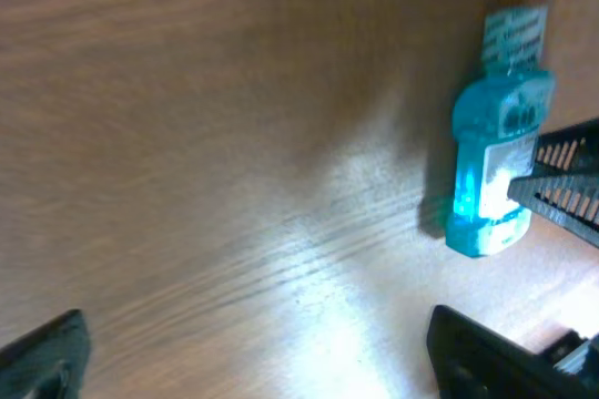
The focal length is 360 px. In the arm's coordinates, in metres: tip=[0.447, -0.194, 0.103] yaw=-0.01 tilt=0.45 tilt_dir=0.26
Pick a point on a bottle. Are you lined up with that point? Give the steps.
Bottle: at (501, 106)
Where the gripper would land: (170, 199)
Gap right in the picture ≈ 0.214 m
Gap up in the picture ≈ 0.045 m
Picture right, in the arm's axes = (cos(yaw), sin(yaw)) = (cos(-0.01), sin(-0.01)) = (1.000, -0.010)
Picture up, in the arm's axes = (-sin(yaw), cos(yaw)) = (0.010, 1.000)
Move = gap right × picture right + gap up × picture up = 0.214 × (1.000, -0.010) + 0.045 × (0.010, 1.000) = (0.214, 0.043) m
New position = tip + move = (0.447, -0.194) + (0.214, 0.043) = (0.661, -0.151) m
Distance to move = √(0.214² + 0.043²) = 0.218 m
Lined up (within 0.02 m)? 0.218 ≥ 0.02, so no
